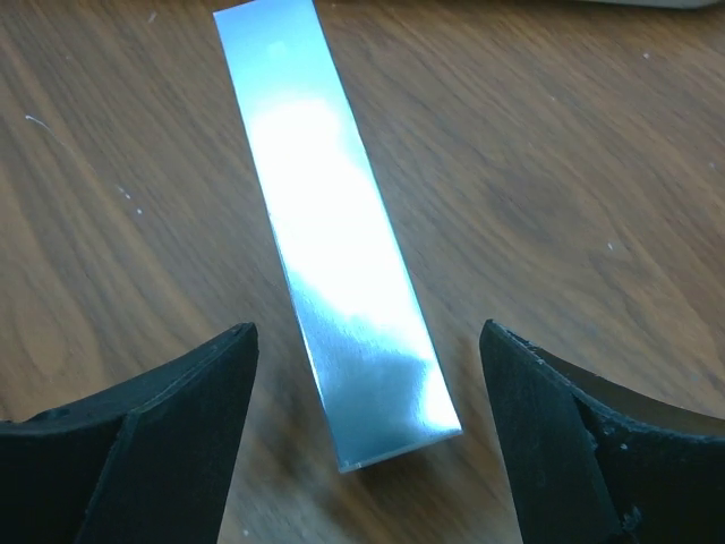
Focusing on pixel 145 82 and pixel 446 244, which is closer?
pixel 446 244

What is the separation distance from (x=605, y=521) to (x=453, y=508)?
99 mm

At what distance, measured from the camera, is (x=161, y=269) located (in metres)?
0.188

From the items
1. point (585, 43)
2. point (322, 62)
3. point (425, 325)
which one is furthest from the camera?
point (585, 43)

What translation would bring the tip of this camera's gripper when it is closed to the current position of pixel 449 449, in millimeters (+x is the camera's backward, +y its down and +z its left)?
(-15, 45, -30)

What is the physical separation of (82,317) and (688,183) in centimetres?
26.0

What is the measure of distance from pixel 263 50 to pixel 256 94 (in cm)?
1.8

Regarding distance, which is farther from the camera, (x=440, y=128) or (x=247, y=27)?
(x=440, y=128)

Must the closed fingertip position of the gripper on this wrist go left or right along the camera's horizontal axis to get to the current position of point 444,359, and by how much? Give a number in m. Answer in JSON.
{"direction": "right", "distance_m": 0.030}

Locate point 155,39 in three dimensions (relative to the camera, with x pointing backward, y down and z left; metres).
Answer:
(-0.217, -0.118, 0.106)

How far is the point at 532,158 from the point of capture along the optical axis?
0.190 m

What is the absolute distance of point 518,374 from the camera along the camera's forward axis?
112mm

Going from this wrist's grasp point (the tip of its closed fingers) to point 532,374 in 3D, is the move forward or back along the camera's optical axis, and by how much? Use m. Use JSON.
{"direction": "back", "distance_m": 0.048}

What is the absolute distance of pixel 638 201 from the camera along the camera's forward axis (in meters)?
0.183

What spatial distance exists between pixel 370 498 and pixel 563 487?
94 mm

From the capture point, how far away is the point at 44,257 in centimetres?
19.3

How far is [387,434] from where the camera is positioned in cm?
12.6

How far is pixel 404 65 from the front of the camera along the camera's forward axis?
205 mm

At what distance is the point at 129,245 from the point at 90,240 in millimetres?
19

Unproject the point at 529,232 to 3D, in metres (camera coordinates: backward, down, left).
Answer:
(-0.182, -0.019, -0.065)

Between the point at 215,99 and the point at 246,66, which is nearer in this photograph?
the point at 246,66

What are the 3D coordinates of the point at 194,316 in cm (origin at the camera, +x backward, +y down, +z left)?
(-18.2, 1.5, 7.3)

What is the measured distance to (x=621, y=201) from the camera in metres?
0.183

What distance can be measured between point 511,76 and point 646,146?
0.066m

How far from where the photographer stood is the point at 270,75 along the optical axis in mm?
157

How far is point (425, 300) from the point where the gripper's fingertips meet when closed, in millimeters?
38

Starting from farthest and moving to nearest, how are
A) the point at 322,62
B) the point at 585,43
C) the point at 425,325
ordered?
the point at 585,43, the point at 322,62, the point at 425,325
